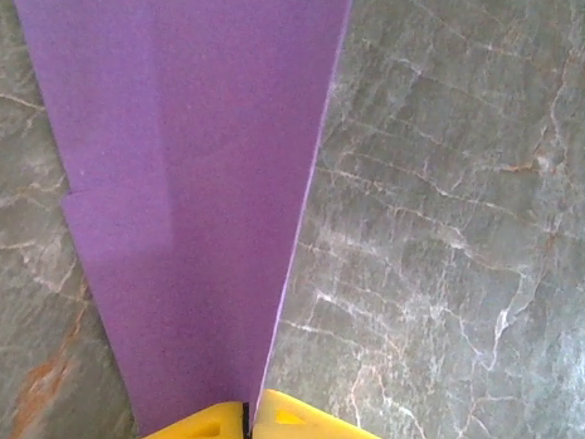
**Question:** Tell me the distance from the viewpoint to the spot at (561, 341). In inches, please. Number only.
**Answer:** 4.9

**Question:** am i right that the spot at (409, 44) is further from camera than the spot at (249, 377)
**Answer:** Yes.

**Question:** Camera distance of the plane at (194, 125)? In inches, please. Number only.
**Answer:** 4.0

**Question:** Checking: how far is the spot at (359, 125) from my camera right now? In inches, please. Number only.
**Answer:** 4.6

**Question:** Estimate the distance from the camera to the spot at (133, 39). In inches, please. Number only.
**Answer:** 3.9

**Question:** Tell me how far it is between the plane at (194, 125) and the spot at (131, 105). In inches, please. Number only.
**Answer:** 0.5

